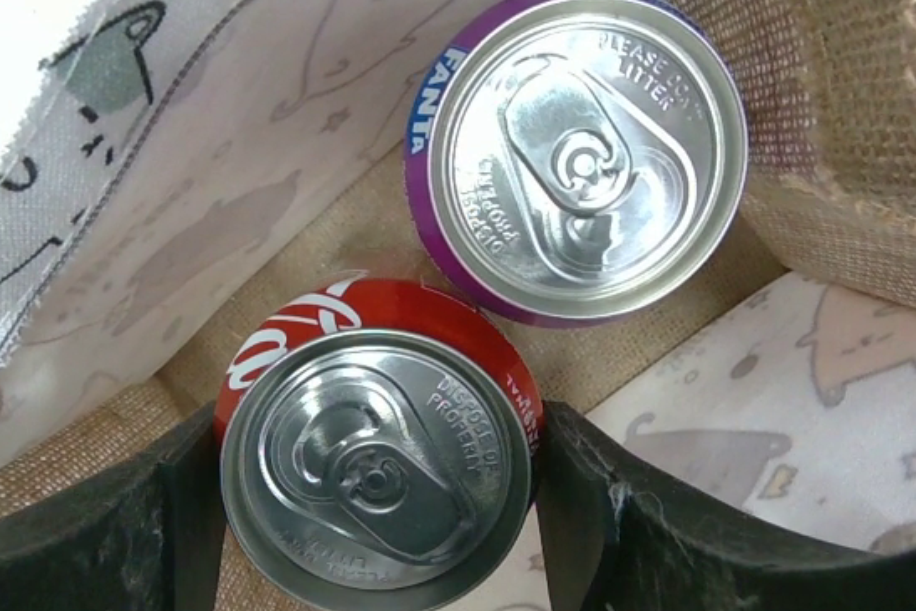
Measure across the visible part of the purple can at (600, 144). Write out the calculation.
Real size ≈ 5.7 cm
Opposite edges: (412, 207), (739, 98)
Apparent size = √((739 - 412)² + (207 - 98)²) = 345 px
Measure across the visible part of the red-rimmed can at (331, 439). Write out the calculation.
Real size ≈ 5.8 cm
Opposite edges: (216, 420), (531, 473)
Apparent size = √((531 - 216)² + (473 - 420)²) = 319 px
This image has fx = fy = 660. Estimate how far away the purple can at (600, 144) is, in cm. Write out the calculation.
Distance from the camera = focal length · real size / apparent size = 660 · 5.7 / 345 = 10.9 cm
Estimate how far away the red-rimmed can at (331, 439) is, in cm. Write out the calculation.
Distance from the camera = focal length · real size / apparent size = 660 · 5.8 / 319 = 12.0 cm
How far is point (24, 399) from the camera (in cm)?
13.6
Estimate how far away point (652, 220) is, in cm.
11.2
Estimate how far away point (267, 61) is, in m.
0.120
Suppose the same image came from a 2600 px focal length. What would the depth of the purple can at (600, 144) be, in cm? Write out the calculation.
Distance from the camera = focal length · real size / apparent size = 2600 · 5.7 / 345 = 43.0 cm
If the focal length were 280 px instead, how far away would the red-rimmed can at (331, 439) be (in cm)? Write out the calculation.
Distance from the camera = focal length · real size / apparent size = 280 · 5.8 / 319 = 5.1 cm
